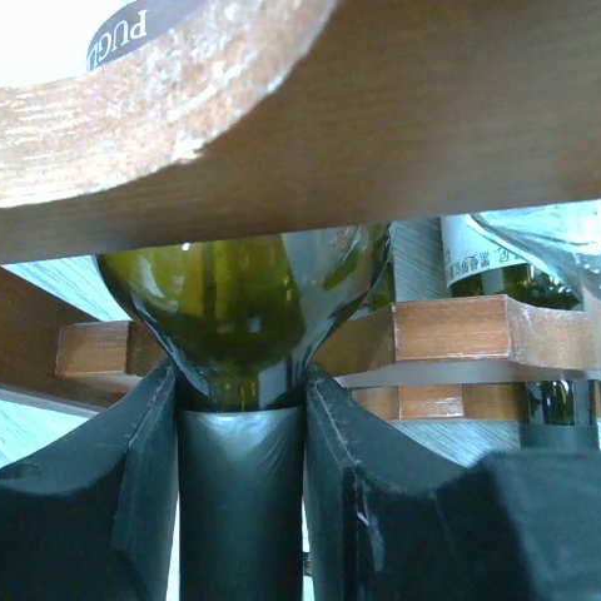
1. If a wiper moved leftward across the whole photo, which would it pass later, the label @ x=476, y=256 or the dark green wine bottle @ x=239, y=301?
The dark green wine bottle
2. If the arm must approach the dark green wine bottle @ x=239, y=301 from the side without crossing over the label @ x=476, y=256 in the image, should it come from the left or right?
Left
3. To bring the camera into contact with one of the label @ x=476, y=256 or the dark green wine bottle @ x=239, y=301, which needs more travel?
The label
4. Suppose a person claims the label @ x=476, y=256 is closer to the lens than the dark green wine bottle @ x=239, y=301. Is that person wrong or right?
Wrong
